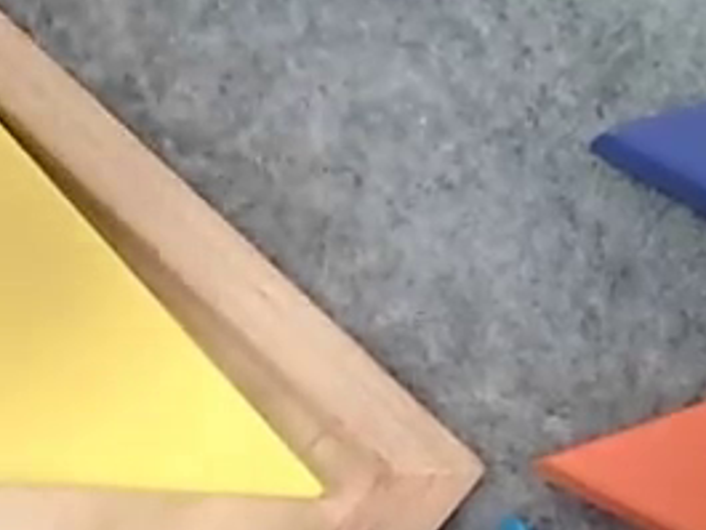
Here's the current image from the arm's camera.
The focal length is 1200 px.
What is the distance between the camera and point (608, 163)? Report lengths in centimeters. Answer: 20.0 centimeters
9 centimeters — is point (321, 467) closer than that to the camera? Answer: no
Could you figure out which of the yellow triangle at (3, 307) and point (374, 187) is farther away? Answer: point (374, 187)
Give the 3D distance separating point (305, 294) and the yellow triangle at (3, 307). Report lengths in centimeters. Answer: 4.6 centimeters
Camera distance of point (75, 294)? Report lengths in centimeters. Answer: 16.3 centimeters
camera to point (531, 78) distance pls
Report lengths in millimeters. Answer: 202 millimeters
